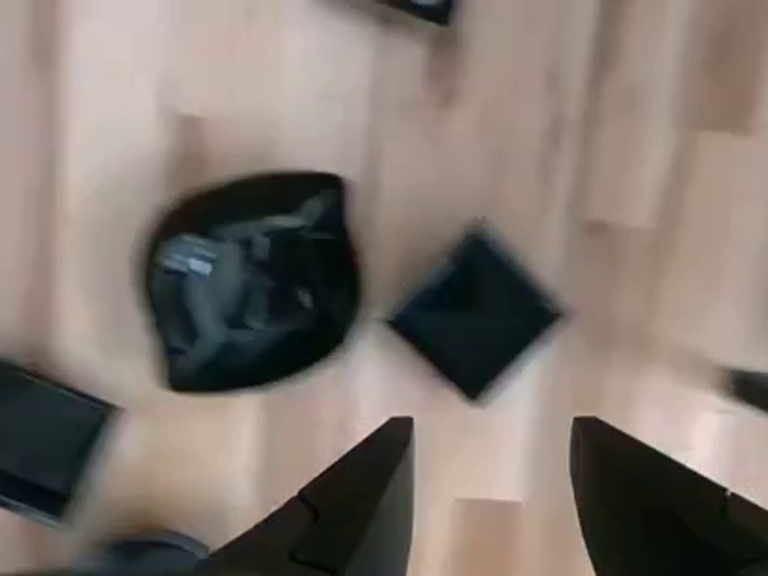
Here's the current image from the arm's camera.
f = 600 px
Q1. Tell the distance of the fingers tips to the square plate at [476, 315]. Tell me briefly.
A1. The square plate at [476, 315] sits 17 centimetres from the gripper's fingertips.

